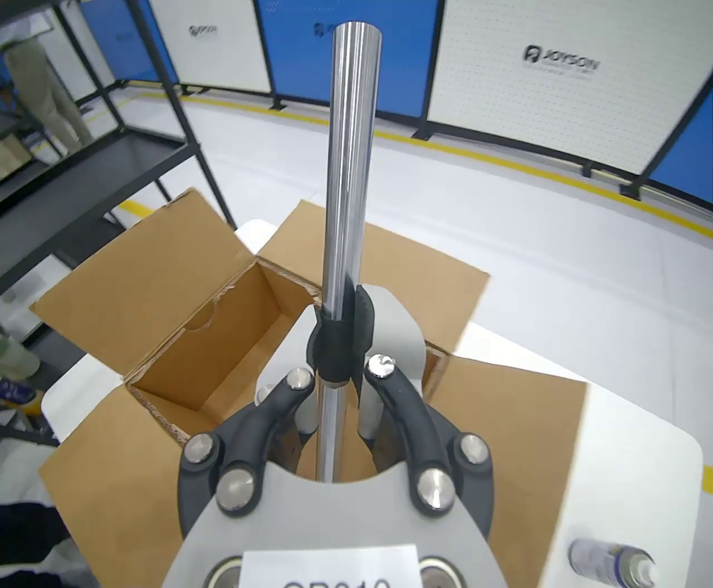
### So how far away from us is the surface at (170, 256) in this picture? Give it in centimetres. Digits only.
33.3

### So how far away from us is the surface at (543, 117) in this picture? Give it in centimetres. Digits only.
161.9

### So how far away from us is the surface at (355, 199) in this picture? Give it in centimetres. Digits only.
9.8

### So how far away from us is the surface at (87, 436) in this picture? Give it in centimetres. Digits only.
26.7

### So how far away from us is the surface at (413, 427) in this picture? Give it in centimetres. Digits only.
6.7

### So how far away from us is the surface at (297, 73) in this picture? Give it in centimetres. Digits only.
221.8

